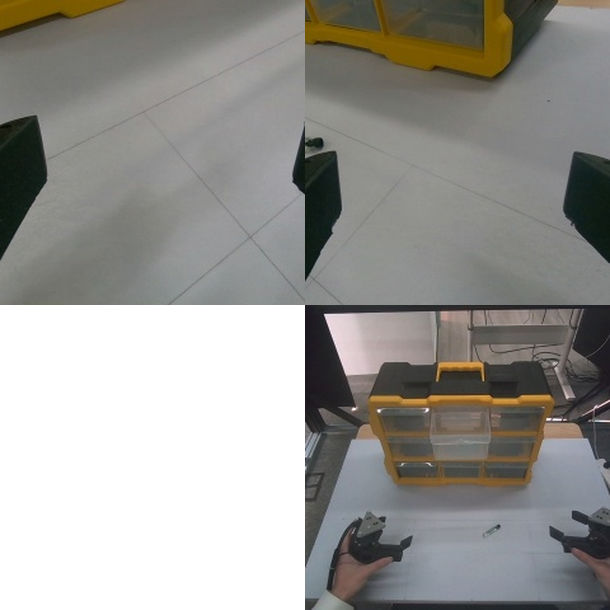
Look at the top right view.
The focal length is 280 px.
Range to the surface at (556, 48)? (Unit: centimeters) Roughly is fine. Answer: 29 cm
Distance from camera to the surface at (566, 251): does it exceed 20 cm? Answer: no
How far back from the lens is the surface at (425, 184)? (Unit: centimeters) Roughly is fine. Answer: 19 cm
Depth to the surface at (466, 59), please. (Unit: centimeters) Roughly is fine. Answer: 24 cm
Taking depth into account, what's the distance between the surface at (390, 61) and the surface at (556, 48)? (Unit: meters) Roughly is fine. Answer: 0.17 m
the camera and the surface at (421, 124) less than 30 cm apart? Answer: yes
